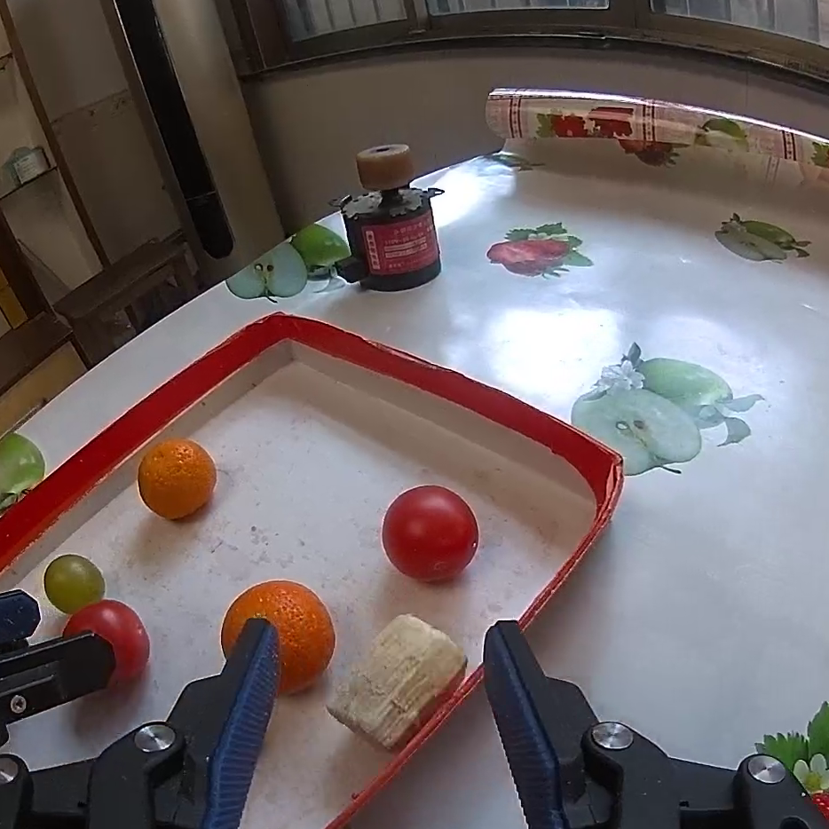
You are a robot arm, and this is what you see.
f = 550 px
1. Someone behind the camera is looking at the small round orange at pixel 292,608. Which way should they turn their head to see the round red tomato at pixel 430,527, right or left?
right
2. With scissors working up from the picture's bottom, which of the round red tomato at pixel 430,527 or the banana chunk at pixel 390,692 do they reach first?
the banana chunk
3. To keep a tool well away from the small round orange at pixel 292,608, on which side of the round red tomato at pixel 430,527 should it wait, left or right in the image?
right
